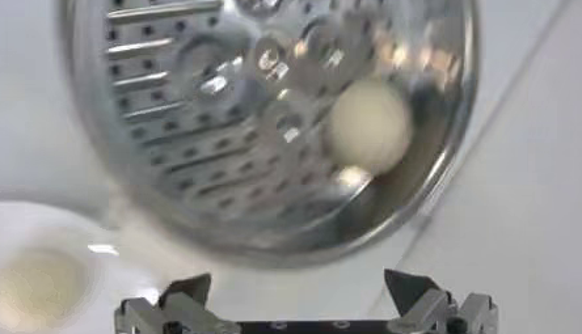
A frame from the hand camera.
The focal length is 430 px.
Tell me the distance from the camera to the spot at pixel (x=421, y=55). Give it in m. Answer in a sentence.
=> The spot at pixel (x=421, y=55) has a depth from the camera of 0.357 m.
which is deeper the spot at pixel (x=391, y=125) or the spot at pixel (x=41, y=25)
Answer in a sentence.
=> Of the spot at pixel (x=391, y=125) and the spot at pixel (x=41, y=25), the more remote from the camera is the spot at pixel (x=41, y=25).
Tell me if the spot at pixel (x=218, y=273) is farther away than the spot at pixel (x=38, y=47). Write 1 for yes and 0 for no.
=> 1
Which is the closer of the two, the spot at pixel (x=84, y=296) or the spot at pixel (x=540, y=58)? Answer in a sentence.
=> Checking the spot at pixel (x=84, y=296) against the spot at pixel (x=540, y=58), the one with less depth is the spot at pixel (x=84, y=296).
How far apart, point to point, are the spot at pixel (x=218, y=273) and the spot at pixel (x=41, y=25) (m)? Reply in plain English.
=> Straight-line distance, the spot at pixel (x=218, y=273) to the spot at pixel (x=41, y=25): 0.311 m.
